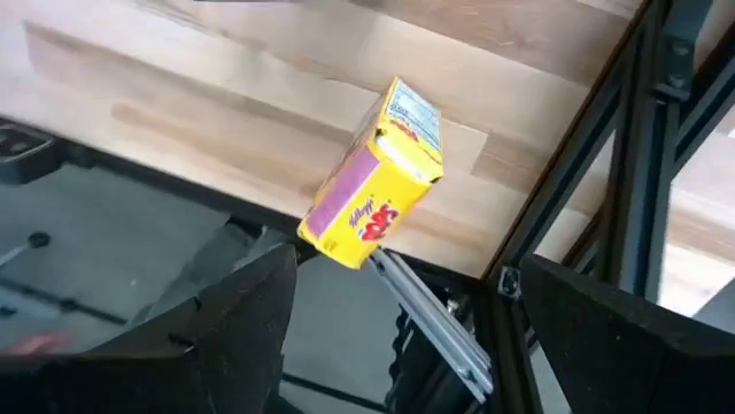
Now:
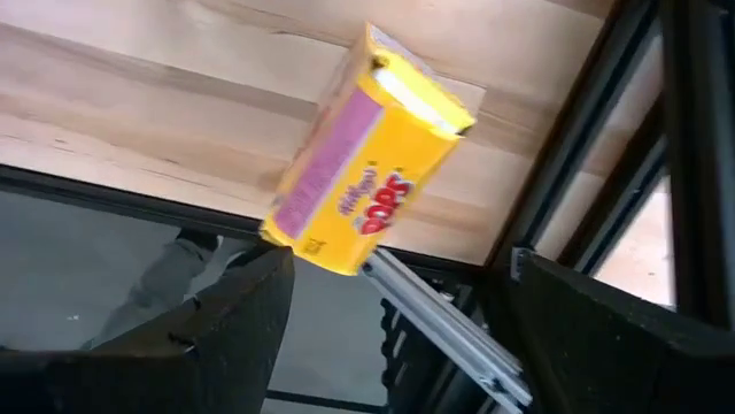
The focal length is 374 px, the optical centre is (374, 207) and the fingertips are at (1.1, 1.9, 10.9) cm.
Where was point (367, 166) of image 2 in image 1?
[368, 196]
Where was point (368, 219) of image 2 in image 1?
[366, 231]
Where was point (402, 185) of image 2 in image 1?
[390, 211]
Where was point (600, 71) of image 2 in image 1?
[582, 129]
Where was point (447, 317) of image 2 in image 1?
[439, 316]
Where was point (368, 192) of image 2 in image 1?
[368, 213]
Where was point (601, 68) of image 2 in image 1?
[584, 126]
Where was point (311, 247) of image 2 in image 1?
[329, 246]
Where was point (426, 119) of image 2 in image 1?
[408, 171]
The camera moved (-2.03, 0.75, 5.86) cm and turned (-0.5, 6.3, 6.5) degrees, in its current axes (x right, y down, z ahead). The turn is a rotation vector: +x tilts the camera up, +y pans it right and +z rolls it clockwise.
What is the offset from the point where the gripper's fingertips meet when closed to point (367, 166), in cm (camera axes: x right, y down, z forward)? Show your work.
Same point in image 1: (368, 196)
Lens distortion: small
Corrected for the turn = (368, 196) rotated by (0.5, -6.3, -6.5) degrees = (325, 196)
Shift in x = 325 - 367 = -42 px
Pixels from centre = 325 - 374 = -49 px
Depth = (focal length * move right - pixels from centre * move ahead) / shift = (374 * (-2.03) - (-49) * 5.86) / (-42) = (-759.22 - (-287.14)) / (-42) = -472.08 / (-42) = 11.2 cm
Right of the camera = (x - centre x) * depth / focal length = (367 - 374) * 11.2 / 374 = -0.2 cm
Down from the camera = (y - centre y) * depth / focal length = (166 - 207) * 11.2 / 374 = -1.2 cm
From the fingertips = (right, down, depth) - fingertips = (-0.2, -1.2, 11.2) - (1.1, 1.9, 10.9) = (-1.3, -3.1, 0.3) cm
Is that point where the fingertips would close? no
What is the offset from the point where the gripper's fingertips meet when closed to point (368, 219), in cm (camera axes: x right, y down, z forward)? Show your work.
Same point in image 1: (366, 231)
Lens distortion: small
Corrected for the turn = (366, 231) rotated by (0.5, -6.3, -6.5) degrees = (327, 231)
Shift in x = 327 - 368 = -41 px
Pixels from centre = 327 - 374 = -47 px
Depth = (focal length * move right - pixels from centre * move ahead) / shift = (374 * (-2.03) - (-47) * 5.86) / (-41) = (-759.22 - (-275.42)) / (-41) = -483.8 / (-41) = 11.8 cm
Right of the camera = (x - centre x) * depth / focal length = (368 - 374) * 11.8 / 374 = -0.2 cm
Down from the camera = (y - centre y) * depth / focal length = (219 - 207) * 11.8 / 374 = 0.4 cm
From the fingertips = (right, down, depth) - fingertips = (-0.2, 0.4, 11.8) - (1.1, 1.9, 10.9) = (-1.3, -1.5, 0.9) cm
Is that point where the fingertips would close? maybe
